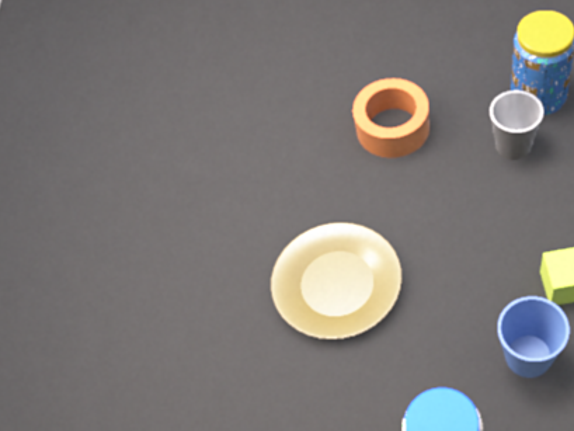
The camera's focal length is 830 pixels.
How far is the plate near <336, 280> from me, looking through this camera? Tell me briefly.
Approximately 1132 mm.
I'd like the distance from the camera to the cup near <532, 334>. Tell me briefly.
Approximately 1031 mm.
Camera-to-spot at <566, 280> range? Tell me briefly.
Depth: 1015 mm.
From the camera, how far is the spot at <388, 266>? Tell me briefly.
About 1119 mm.
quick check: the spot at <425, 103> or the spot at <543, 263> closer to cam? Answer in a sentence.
The spot at <543, 263> is closer to the camera.
